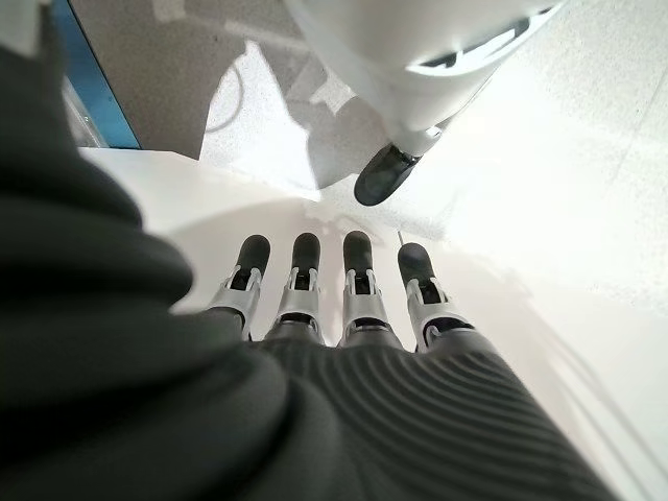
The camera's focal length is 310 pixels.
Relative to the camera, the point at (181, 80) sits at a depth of 0.583 m.
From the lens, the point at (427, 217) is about 0.567 m away.
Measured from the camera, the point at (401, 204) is 0.571 m away.
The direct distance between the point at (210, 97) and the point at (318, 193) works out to 0.268 m.
